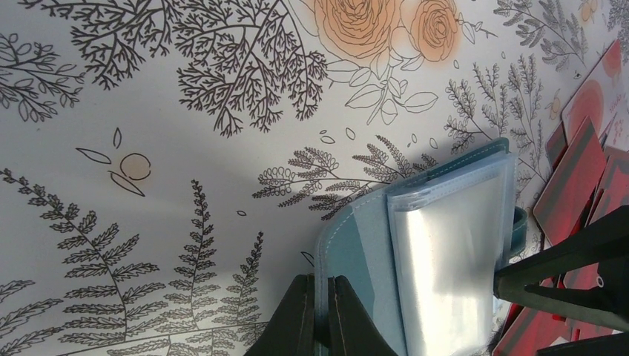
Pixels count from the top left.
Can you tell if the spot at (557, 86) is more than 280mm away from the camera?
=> No.
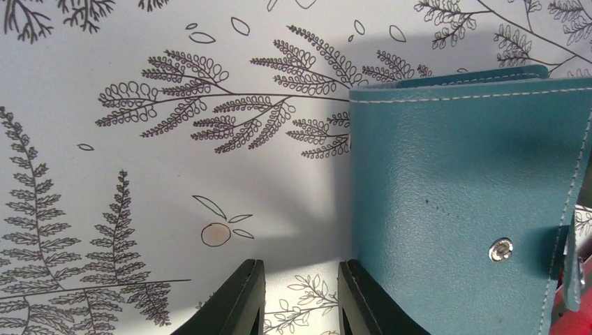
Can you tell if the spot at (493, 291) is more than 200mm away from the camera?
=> No.
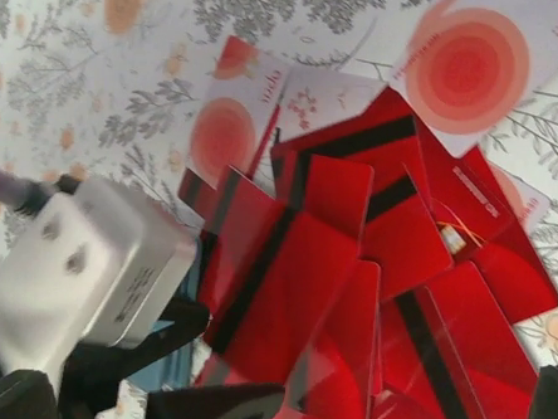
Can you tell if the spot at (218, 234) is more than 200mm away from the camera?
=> Yes.
